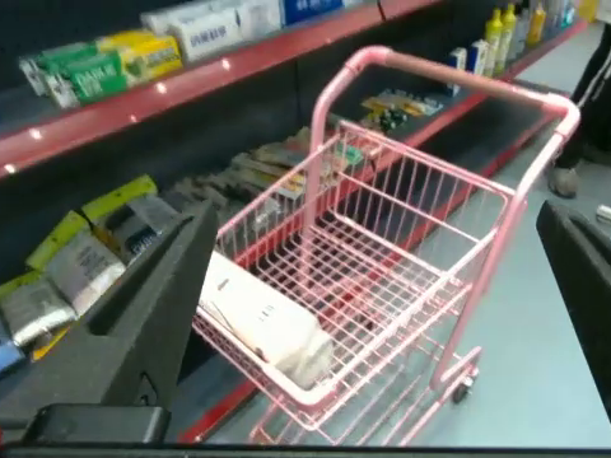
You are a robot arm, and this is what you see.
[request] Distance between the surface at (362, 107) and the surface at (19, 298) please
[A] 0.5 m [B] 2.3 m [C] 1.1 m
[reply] [C] 1.1 m
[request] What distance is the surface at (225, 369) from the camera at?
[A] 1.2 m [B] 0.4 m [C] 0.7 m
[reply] [A] 1.2 m
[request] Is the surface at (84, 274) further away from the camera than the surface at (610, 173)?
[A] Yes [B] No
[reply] [B] No
